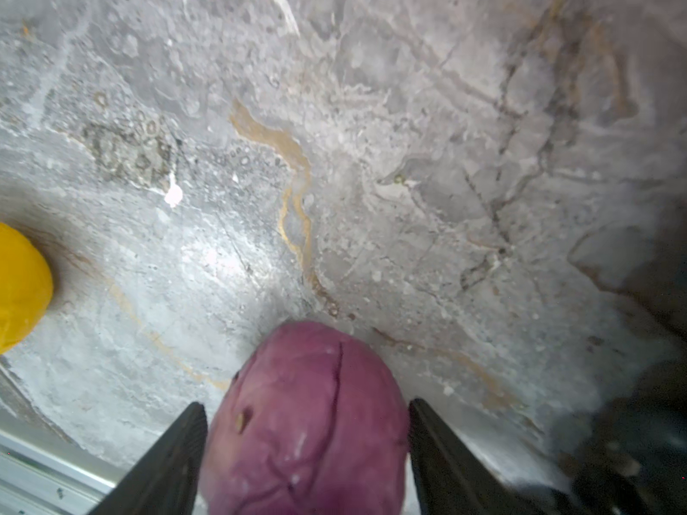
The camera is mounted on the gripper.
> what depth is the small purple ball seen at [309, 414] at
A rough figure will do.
Around 7 cm
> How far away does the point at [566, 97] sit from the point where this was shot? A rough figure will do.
Around 8 cm
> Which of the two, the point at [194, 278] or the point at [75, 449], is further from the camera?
The point at [75, 449]
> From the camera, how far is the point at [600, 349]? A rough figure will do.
Around 10 cm
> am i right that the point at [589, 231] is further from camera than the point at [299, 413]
Yes
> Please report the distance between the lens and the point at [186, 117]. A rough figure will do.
Around 9 cm
